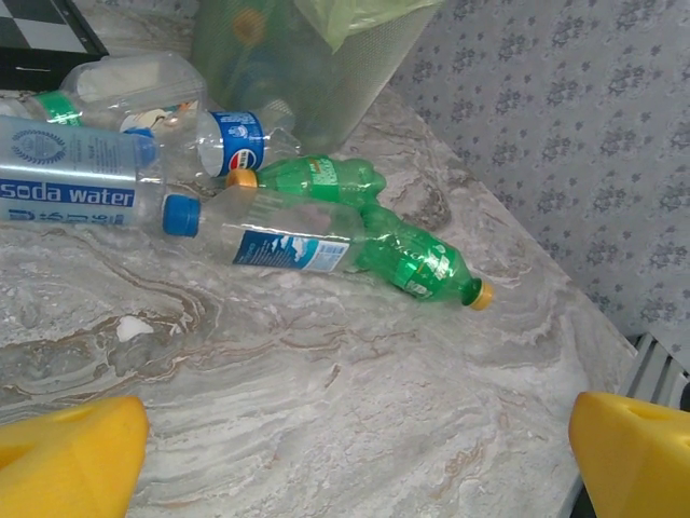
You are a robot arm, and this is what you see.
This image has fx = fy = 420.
Determine the physical width of the green bottle at (423, 264). A rough figure will do.
Just about 0.06 m.
How long is the blue Pocari Sweat label at (262, 248)? A rough figure will do.
I'd guess 0.09 m.
Which is farther from the spot the photo was taken from, the blue-capped bottle at (63, 173) or the green bottle at (423, 264)?
The green bottle.
